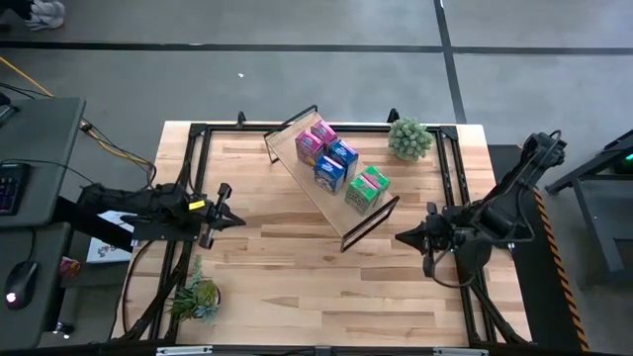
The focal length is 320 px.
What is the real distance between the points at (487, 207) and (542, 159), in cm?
16.8
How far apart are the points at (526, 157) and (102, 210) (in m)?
1.190
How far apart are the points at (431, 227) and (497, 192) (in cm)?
29.9
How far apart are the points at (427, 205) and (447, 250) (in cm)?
11.8
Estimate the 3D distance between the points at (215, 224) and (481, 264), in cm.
63.2
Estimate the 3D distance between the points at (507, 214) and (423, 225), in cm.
18.0
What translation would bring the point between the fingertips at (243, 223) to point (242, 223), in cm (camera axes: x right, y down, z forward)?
-0.1, -0.1, -0.6
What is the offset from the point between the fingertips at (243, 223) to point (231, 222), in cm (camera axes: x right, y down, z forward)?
-3.0, -0.4, -1.0
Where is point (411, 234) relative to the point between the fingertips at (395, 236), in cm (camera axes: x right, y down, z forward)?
3.7, -0.8, -1.9
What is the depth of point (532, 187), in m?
0.692
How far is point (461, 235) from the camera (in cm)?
71.4
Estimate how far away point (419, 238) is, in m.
0.744
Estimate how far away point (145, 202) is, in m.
0.852
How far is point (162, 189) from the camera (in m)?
0.790
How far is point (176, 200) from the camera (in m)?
0.785
